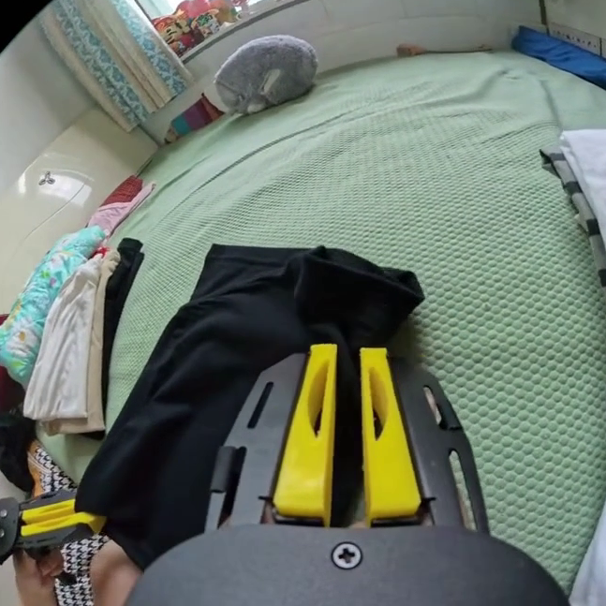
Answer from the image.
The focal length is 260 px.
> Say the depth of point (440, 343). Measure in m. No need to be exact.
0.17 m
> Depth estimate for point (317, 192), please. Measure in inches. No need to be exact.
14 in
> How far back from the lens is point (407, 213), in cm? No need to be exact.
25 cm
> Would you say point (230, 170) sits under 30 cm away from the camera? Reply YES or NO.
NO
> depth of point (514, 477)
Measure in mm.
100 mm
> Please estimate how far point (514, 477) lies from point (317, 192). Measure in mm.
385 mm
